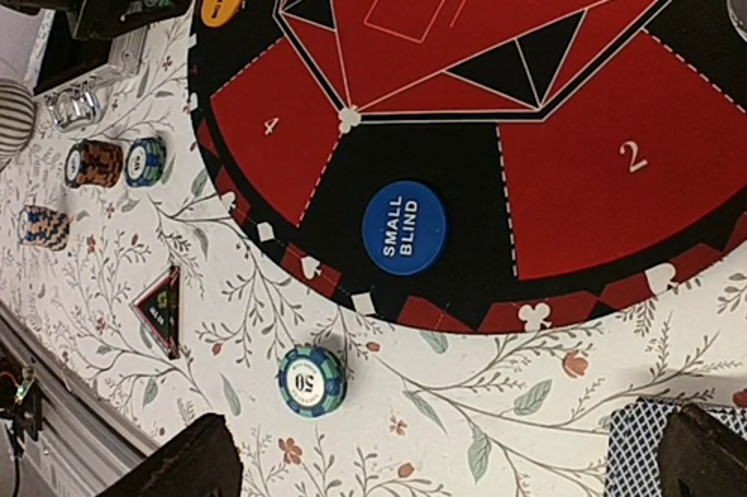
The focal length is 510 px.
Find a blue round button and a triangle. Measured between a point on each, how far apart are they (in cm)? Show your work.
Blue round button: at (405, 219), depth ≈ 26.0 cm
Triangle: at (546, 47), depth ≈ 24.8 cm
Offset across the image ≈ 11.2 cm
Depth offset = 26.0 - 24.8 = 1.2 cm
Total distance = √(offset across the image² + depth offset²) = √(11.2² + 1.2²) = 11.3 cm
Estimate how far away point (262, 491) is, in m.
0.277
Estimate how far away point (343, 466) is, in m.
0.257
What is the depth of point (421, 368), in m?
0.249
